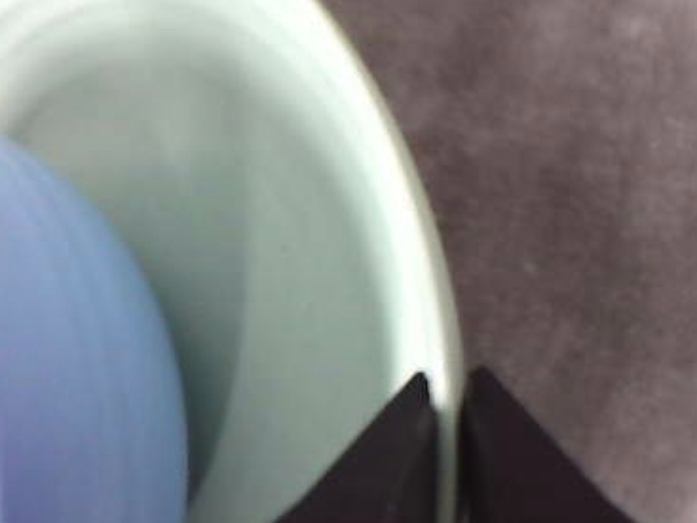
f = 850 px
Taking depth into account, what's the distance between the point at [642, 37] and the plate at [264, 177]?
Answer:
90 millimeters
Please tell me the depth of the point at [394, 229] as seen from the camera.
Answer:
136 millimeters
Please tell me the depth of the plate at [264, 177] as seen from the camera.
Answer:
158 millimeters
Guess how far the point at [147, 428] is from the lens.
Answer:
137 millimeters
The point at [416, 522] is how far from the camera?
Answer:
99 millimeters
Tell me how far into the scene the point at [6, 324] sits, measured from the camera.
Answer:
118 millimeters
